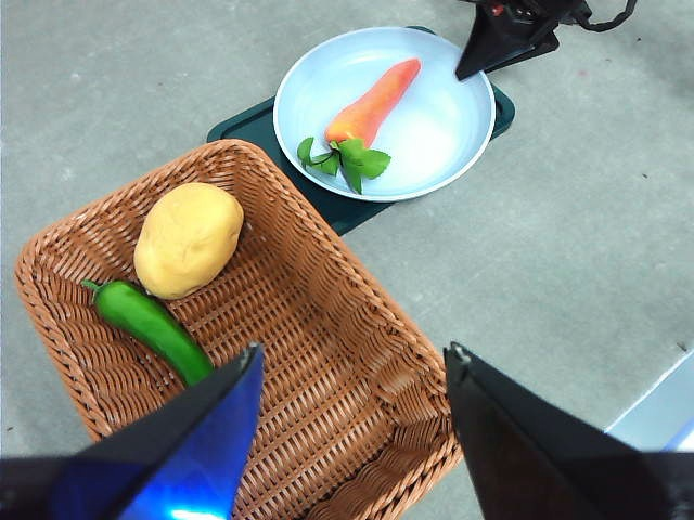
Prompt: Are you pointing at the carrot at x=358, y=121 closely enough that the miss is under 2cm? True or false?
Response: false

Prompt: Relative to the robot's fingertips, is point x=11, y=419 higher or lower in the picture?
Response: lower

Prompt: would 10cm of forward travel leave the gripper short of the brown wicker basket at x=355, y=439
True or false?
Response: true

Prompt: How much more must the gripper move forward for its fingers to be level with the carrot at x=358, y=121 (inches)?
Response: 13.0in

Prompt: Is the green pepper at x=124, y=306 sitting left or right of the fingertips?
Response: left

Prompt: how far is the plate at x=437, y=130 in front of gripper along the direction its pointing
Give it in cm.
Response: 37.8cm

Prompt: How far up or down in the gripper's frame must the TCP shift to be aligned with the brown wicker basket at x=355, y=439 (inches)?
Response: down 6.5in

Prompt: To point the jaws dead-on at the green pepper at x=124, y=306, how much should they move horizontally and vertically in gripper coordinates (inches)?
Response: left 6.4in, down 3.1in

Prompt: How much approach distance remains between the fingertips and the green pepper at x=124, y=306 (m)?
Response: 0.199m

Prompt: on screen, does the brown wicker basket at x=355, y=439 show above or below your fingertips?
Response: below

